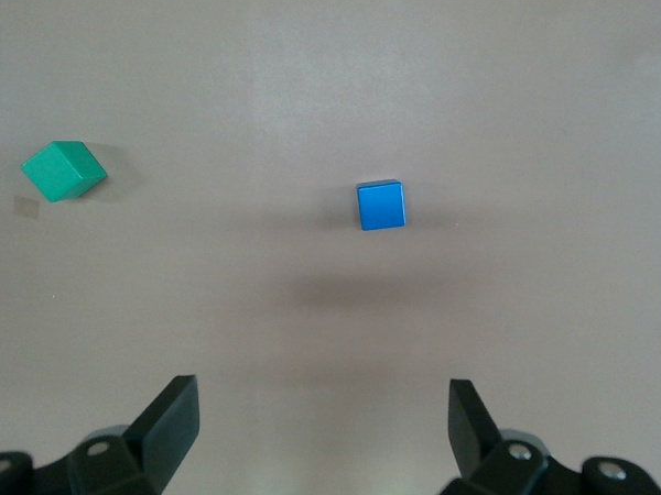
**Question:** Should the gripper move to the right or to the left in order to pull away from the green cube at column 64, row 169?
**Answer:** Right.

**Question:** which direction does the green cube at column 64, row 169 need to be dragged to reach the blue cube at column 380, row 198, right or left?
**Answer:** Right.

